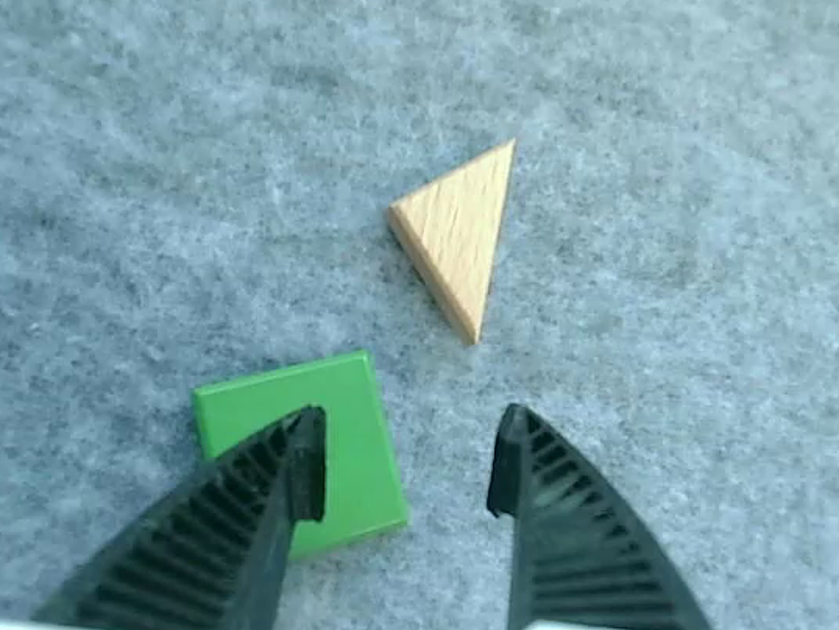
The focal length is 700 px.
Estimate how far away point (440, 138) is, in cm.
16.4
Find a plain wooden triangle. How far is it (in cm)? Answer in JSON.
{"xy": [460, 233], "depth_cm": 15.0}
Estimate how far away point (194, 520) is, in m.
0.094
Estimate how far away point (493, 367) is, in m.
0.156
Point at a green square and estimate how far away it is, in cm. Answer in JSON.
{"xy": [357, 460], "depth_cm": 13.7}
